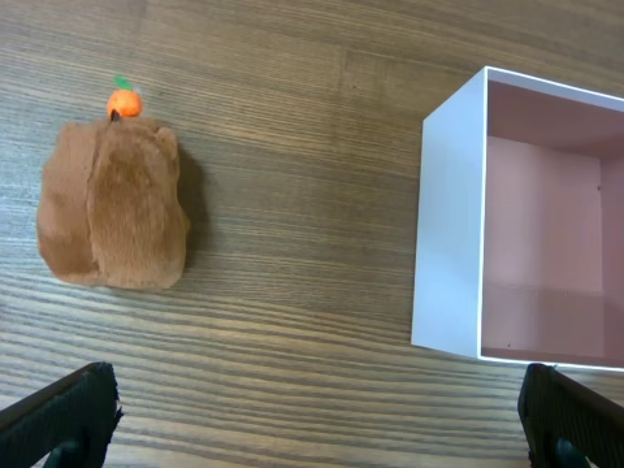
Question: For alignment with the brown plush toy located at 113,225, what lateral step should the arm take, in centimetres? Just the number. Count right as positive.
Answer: -10.8

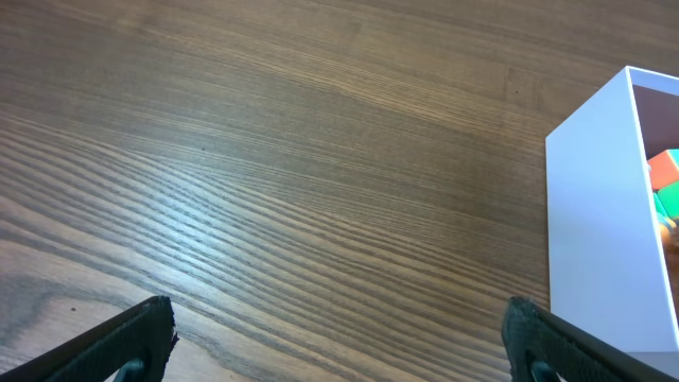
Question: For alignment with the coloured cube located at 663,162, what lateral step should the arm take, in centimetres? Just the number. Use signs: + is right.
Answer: 25.1

